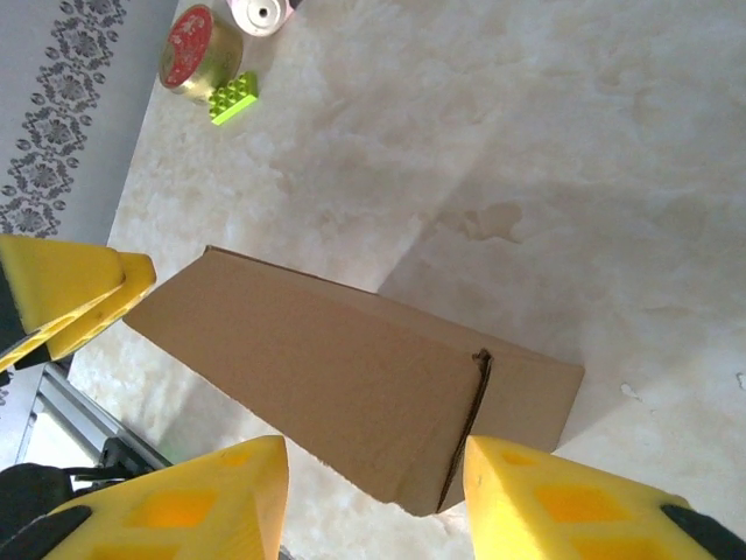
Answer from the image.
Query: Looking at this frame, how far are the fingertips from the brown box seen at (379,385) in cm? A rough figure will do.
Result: ~5 cm.
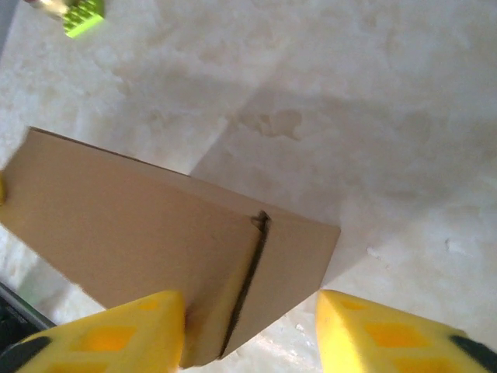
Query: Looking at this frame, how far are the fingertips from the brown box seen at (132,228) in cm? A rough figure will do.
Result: ~7 cm.
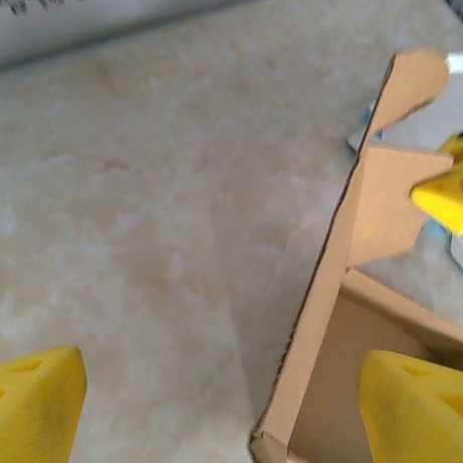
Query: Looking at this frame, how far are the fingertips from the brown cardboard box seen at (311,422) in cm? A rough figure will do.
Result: ~27 cm.
